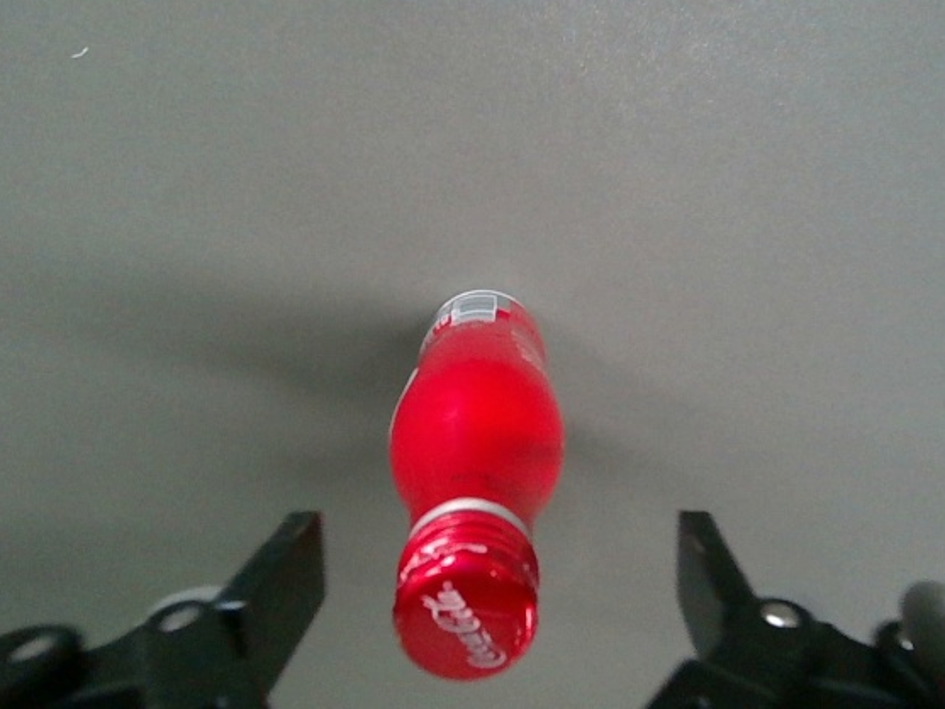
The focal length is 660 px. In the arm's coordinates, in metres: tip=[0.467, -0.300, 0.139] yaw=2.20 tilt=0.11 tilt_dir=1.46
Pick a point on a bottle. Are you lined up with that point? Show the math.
Bottle: pixel (475, 424)
Going straight down, the gripper lands at: (492, 527)
Gap right in the image ≈ -0.002 m
Gap up in the image ≈ 0.024 m
Image right, in the arm's axes = (cos(yaw), sin(yaw)) = (cos(2.20), sin(2.20)) = (-0.589, 0.808)
Image up, in the arm's axes = (-sin(yaw), cos(yaw)) = (-0.808, -0.589)
Move = gap right × image right + gap up × image up = -0.002 × (-0.589, 0.808) + 0.024 × (-0.808, -0.589) = (-0.018, -0.016) m
New position = tip + move = (0.467, -0.300) + (-0.018, -0.016) = (0.449, -0.316) m
Distance to move = √((-0.018)² + (-0.016)²) = 0.024 m
Lined up (within 0.02 m)? 0.024 ≥ 0.02, so no
